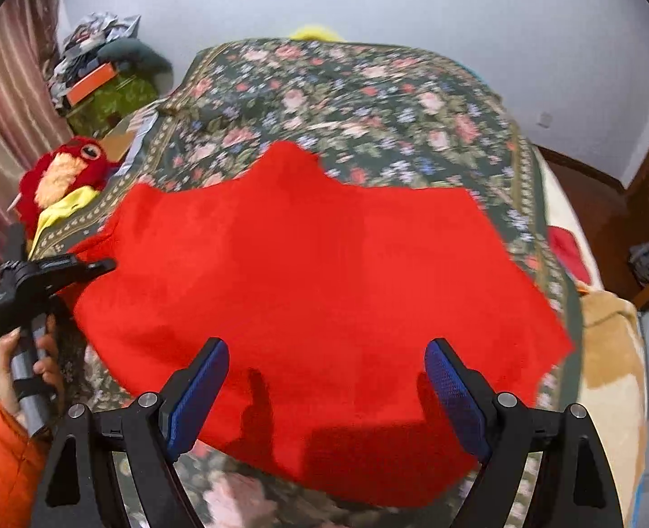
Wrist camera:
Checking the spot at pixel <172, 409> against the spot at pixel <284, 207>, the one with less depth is the spot at pixel <172, 409>.
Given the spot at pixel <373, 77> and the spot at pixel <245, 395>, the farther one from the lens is the spot at pixel <373, 77>.
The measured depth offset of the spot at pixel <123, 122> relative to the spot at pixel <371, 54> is 303 mm.
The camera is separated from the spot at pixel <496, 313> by 160 mm.
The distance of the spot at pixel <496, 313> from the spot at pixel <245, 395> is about 169 mm.
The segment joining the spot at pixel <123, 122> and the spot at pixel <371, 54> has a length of 977 mm.
